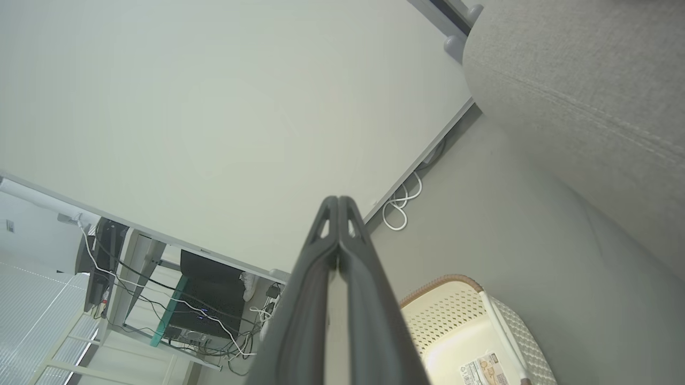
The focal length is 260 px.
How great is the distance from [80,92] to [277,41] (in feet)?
1.666

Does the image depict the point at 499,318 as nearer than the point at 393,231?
Yes

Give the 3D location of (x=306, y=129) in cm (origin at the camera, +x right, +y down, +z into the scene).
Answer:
(-9.2, -17.1, 71.6)

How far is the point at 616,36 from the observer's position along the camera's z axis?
6.59 inches

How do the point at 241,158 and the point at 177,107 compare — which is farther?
the point at 241,158

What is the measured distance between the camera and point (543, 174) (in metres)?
0.528

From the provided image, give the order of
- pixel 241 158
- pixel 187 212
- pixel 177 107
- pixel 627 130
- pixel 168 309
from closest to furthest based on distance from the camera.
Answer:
pixel 627 130 → pixel 177 107 → pixel 241 158 → pixel 187 212 → pixel 168 309

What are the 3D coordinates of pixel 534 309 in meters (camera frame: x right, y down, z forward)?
(0.340, 0.207, 0.441)

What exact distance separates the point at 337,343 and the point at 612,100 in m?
0.901

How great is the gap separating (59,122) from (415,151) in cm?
97.2

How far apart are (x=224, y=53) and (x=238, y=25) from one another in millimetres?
71

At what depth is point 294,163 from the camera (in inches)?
30.31

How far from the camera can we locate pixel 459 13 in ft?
1.947

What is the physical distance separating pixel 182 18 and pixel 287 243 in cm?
70.7

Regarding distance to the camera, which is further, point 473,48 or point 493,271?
point 493,271

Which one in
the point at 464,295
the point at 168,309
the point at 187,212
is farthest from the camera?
the point at 168,309

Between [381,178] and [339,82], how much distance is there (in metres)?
0.321

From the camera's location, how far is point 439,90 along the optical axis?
0.689 m

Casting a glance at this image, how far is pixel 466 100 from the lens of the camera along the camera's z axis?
2.331 feet

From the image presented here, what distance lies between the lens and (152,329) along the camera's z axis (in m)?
1.729

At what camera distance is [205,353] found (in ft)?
6.083

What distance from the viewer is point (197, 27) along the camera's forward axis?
0.562 metres

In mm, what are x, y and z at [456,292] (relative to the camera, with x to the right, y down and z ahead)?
(205, 178, 451)
